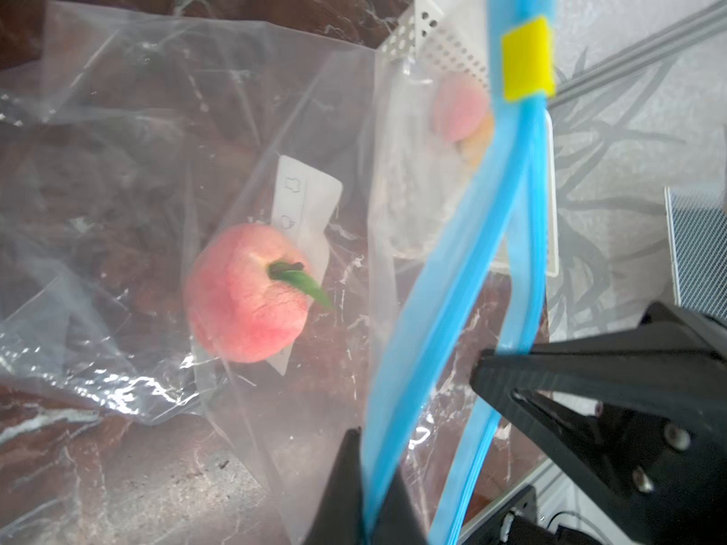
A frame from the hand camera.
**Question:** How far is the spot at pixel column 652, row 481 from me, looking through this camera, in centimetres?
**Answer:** 10.5cm

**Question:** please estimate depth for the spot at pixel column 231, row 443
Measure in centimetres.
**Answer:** 24.5cm

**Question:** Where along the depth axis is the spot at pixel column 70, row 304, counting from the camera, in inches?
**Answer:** 7.6in

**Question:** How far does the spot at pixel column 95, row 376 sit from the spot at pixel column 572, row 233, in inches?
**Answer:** 32.7in

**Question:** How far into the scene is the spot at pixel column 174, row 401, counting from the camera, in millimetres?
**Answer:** 223mm

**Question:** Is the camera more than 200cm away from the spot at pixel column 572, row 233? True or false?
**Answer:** false

